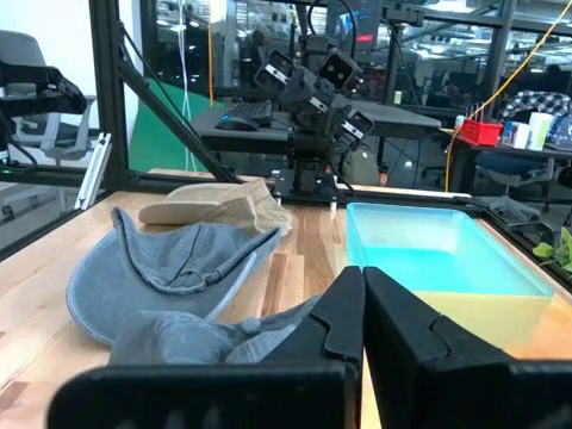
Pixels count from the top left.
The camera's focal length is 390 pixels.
[request] Would a depth camera at this viewpoint give the beige hat at (236, 204) a greater depth reading than the grey hat at (165, 337)?
[reply] yes
[request] To fix the centring error on the grey hat at (165, 337), should the camera be rotated right or left?
[reply] left
[request] If the beige hat at (236, 204) and the grey hat at (165, 337) were towed in a line straight toward the camera, would the grey hat at (165, 337) be in front?
[reply] yes
[request] If the photo were rotated a quarter turn counterclockwise, would the grey hat at (165, 337) end up nearer the bottom or top?
[reply] bottom
[request] With y pointing up, when moving the mouse from the beige hat at (236, 204) to the grey hat at (165, 337), is the vertical offset positive or negative?
[reply] negative
